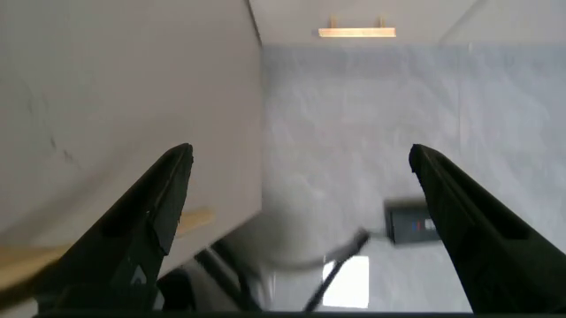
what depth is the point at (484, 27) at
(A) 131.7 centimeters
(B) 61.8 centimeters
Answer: B
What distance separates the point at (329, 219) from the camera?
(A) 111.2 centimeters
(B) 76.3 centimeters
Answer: B
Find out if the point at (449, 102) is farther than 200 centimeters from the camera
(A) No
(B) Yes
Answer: A
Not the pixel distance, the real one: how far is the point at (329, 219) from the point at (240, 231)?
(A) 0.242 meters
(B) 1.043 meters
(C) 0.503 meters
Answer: A
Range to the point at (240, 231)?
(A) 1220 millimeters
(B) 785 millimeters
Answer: B
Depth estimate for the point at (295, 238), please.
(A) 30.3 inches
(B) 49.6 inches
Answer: A
